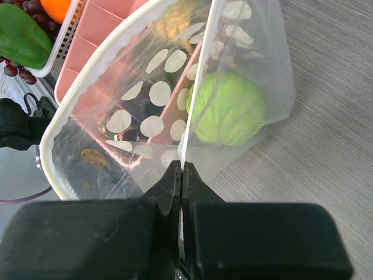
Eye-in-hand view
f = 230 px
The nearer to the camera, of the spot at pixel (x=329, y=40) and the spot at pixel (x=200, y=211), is the spot at pixel (x=200, y=211).
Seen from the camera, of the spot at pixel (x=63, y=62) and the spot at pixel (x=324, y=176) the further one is the spot at pixel (x=63, y=62).
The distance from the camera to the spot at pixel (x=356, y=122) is 27 centimeters.
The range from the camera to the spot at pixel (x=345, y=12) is 27 centimeters.
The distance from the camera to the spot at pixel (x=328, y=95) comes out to 28 centimeters.
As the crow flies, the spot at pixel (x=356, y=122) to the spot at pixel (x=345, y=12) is 13 centimeters.
